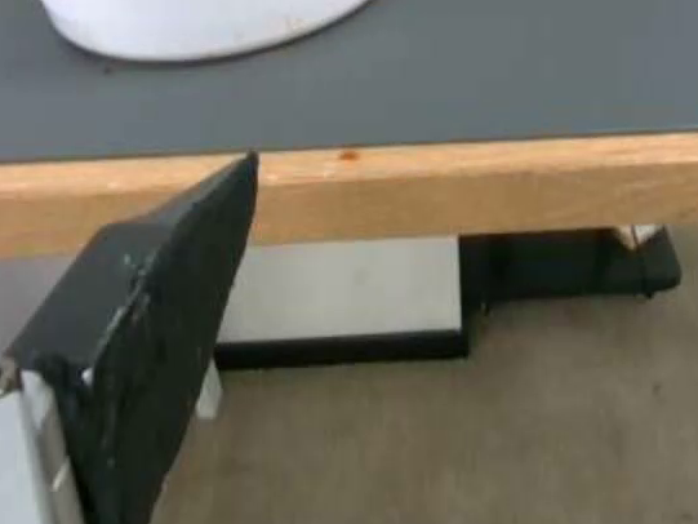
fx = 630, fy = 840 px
Q1. Report the depth value at the spot at pixel (359, 124). (in meters) Use a full sentence.
A1. In this image, the depth of the spot at pixel (359, 124) is roughly 0.26 m.

Q2. The spot at pixel (379, 305) — depth in meters? Use a full sentence.
A2. By my estimate, the spot at pixel (379, 305) is 1.18 m from the camera.

Q3. Can you tell how far the spot at pixel (439, 293) is from the camera in meters? Use a full sentence.
A3. The depth at the spot at pixel (439, 293) is 1.16 m.

Q4. Distance of the spot at pixel (359, 124) relative to the spot at pixel (439, 293) in meters? Use a full sentence.
A4. The spot at pixel (359, 124) lies at a distance from the spot at pixel (439, 293) of about 0.92 m.

Q5. Is the spot at pixel (265, 345) or the spot at pixel (541, 463) the nearer one? Use a full sentence.
A5. Weighing the spot at pixel (265, 345) against the spot at pixel (541, 463) for camera distance, the nearer is the spot at pixel (541, 463).

Q6. Please tell me the depth of the spot at pixel (622, 35) as seen from the camera. (in meters) Use a full sentence.
A6. Measured from the camera, the spot at pixel (622, 35) is 0.28 m away.

Q7. Need depth of the spot at pixel (337, 171) from the camera. (in meters) Answer in a sentence.
A7. The distance between the camera and the spot at pixel (337, 171) comes out to 0.24 m.

Q8. how far is it the spot at pixel (622, 35) to the spot at pixel (379, 305)
(in meters) Use a full sentence.
A8. The vector from the spot at pixel (622, 35) to the spot at pixel (379, 305) has a length of 0.92 m.

